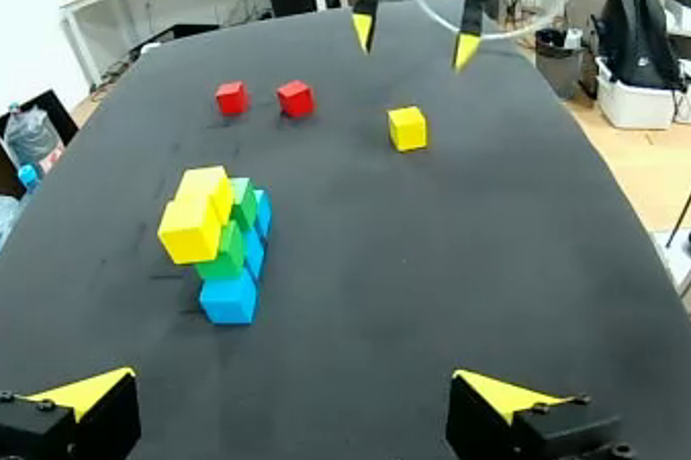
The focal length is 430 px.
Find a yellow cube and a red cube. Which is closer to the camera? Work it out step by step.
Yellow cube: pixel (187, 230), depth: about 26.2 cm
Red cube: pixel (234, 99), depth: about 52.4 cm
Comparison: 26.2 < 52.4
Answer: yellow cube
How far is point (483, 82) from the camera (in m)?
0.484
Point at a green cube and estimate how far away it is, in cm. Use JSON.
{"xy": [227, 262], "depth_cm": 29.0}
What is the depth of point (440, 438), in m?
0.219
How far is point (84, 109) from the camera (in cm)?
265.3
